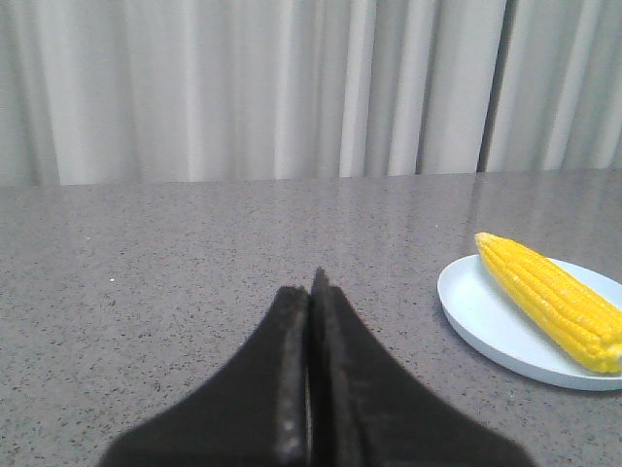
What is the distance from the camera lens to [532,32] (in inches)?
29.44

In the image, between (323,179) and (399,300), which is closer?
(399,300)

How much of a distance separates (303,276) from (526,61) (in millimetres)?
550

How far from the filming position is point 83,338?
0.382 meters

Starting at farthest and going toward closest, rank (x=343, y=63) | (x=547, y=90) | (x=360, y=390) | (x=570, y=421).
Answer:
1. (x=547, y=90)
2. (x=343, y=63)
3. (x=570, y=421)
4. (x=360, y=390)

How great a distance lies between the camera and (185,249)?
52.6 cm

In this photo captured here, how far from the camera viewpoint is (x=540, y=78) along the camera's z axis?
794mm

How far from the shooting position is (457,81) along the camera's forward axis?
766 millimetres

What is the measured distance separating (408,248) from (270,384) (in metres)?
0.487

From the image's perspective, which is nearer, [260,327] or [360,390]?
[360,390]

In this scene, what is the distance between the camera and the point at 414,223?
0.613 meters

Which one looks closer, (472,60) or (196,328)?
(196,328)

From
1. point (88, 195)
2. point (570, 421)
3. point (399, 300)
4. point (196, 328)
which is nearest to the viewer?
point (570, 421)

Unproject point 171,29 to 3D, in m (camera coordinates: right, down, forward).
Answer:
(-0.190, -0.246, 0.650)

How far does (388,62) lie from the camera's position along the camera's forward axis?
28.91 inches

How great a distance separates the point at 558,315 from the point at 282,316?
340mm

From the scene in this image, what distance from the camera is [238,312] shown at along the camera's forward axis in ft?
1.377

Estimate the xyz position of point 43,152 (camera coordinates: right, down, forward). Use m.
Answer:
(-0.382, -0.085, 0.684)

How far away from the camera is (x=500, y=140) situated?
32.47 inches

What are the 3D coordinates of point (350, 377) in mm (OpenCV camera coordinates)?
(6, 27, 77)

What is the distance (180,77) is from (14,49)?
0.212 metres

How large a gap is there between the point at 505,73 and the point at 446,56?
105mm

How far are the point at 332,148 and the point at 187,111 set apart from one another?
23.3 cm
